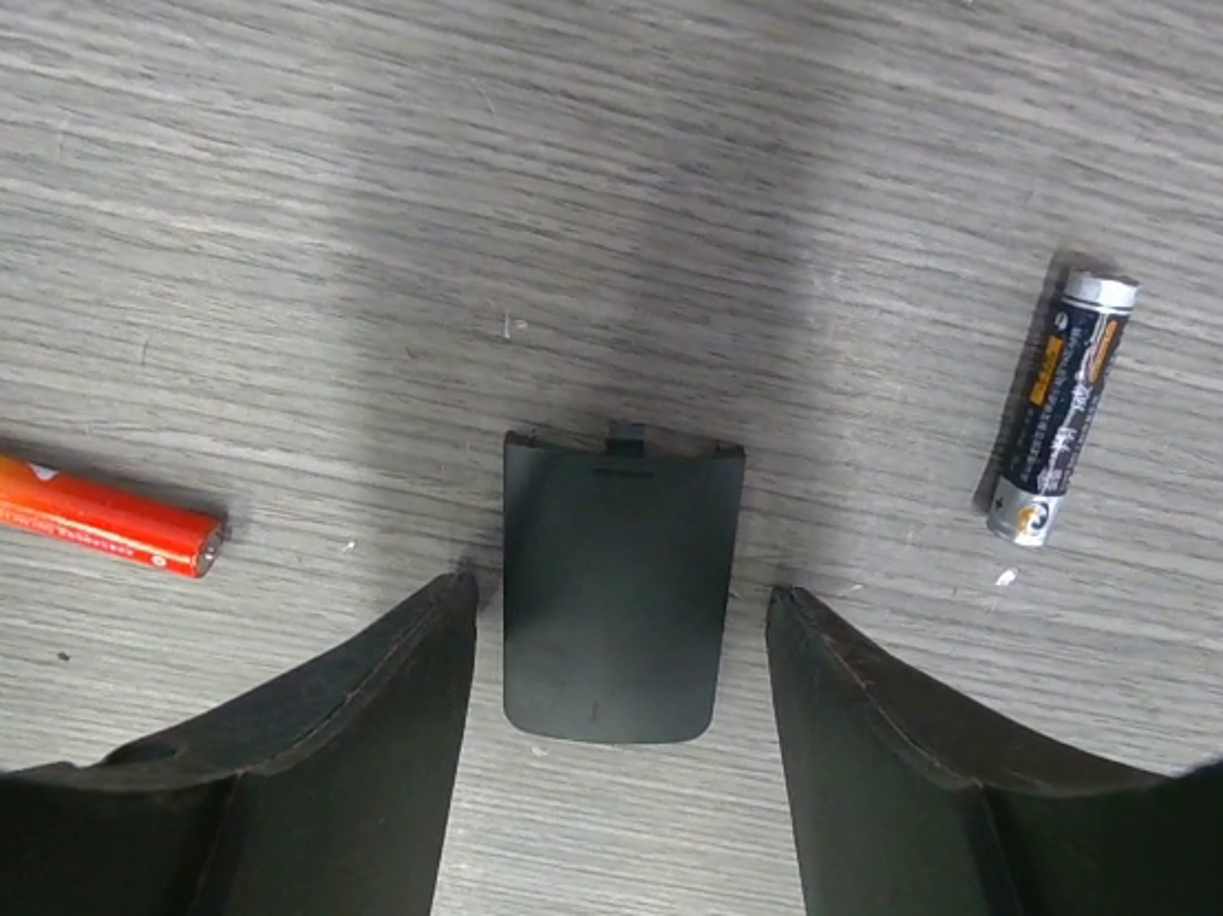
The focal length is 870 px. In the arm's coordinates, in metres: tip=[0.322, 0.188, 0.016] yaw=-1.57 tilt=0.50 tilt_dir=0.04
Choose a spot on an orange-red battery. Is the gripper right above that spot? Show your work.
Orange-red battery: at (9, 491)
Going straight down, the gripper lands at: (618, 600)
Gap right in the picture ≈ -0.094 m
Gap up in the picture ≈ 0.023 m
Picture right, in the arm's axes = (cos(yaw), sin(yaw)) = (cos(-1.57), sin(-1.57)) = (0.001, -1.000)
Picture up, in the arm's axes = (-sin(yaw), cos(yaw)) = (1.000, 0.001)
Move = gap right · picture right + gap up · picture up = -0.094 · (0.001, -1.000) + 0.023 · (1.000, 0.001) = (0.023, 0.094) m
New position = tip + move = (0.322, 0.188) + (0.023, 0.094) = (0.345, 0.282) m
Distance to move = √(0.023² + 0.094²) = 0.097 m
Lined up (within 0.02 m)? 0.097 ≥ 0.02, so no
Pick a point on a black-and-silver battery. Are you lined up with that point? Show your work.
Black-and-silver battery: at (1089, 314)
Going straight down, the gripper lands at: (618, 600)
Gap right in the picture ≈ 0.067 m
Gap up in the picture ≈ 0.051 m
Picture right, in the arm's axes = (cos(yaw), sin(yaw)) = (cos(-1.57), sin(-1.57)) = (0.001, -1.000)
Picture up, in the arm's axes = (-sin(yaw), cos(yaw)) = (1.000, 0.001)
Move = gap right · picture right + gap up · picture up = 0.067 · (0.001, -1.000) + 0.051 · (1.000, 0.001) = (0.051, -0.067) m
New position = tip + move = (0.322, 0.188) + (0.051, -0.067) = (0.373, 0.121) m
Distance to move = √(0.051² + (-0.067)²) = 0.084 m
Lined up (within 0.02 m)? 0.084 ≥ 0.02, so no
